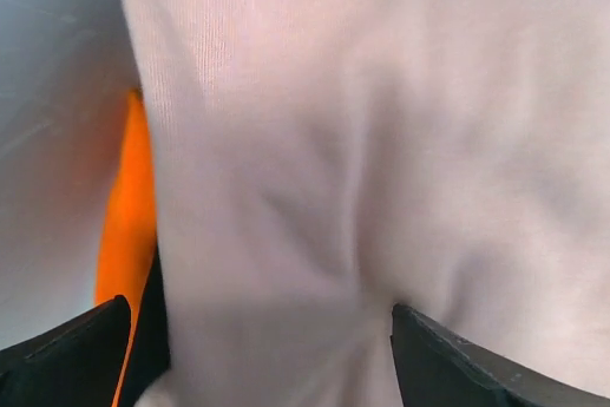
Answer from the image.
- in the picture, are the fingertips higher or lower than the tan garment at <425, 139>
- lower
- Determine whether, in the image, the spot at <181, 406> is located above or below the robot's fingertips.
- below
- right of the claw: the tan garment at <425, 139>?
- yep
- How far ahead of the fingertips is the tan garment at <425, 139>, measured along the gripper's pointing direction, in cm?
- about 2.8 centimeters
